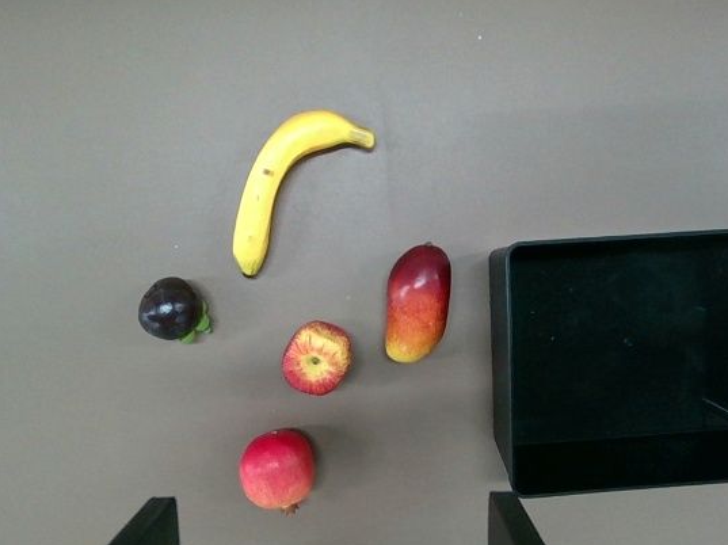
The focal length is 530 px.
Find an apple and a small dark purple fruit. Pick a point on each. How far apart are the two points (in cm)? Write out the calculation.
Apple: pixel (316, 358), depth ≈ 51.0 cm
Small dark purple fruit: pixel (171, 313), depth ≈ 50.9 cm
Offset across the image ≈ 14.8 cm
Depth offset = 51.0 - 50.9 = 0.1 cm
Total distance = √(offset across the image² + depth offset²) = √(14.8² + 0.1²) = 14.8 cm
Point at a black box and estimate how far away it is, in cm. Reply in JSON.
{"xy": [647, 349], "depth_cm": 57.8}
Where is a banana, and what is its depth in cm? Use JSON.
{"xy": [309, 132], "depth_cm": 50.3}
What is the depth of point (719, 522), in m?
0.613
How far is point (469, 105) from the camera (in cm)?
53.4
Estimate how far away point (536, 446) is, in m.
0.585
